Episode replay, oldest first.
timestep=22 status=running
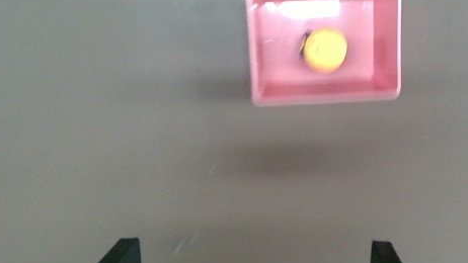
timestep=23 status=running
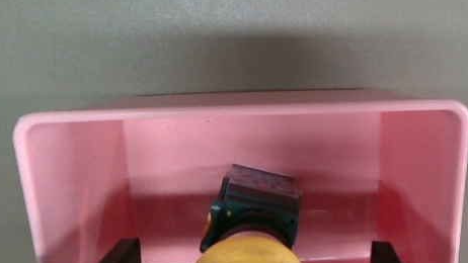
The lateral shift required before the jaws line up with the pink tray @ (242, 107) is 0.3cm to the left.
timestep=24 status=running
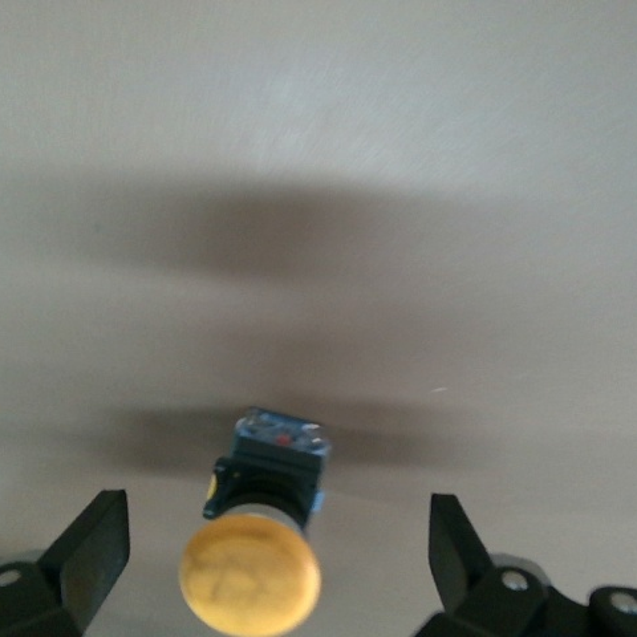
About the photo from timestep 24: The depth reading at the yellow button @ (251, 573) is 13.7cm.
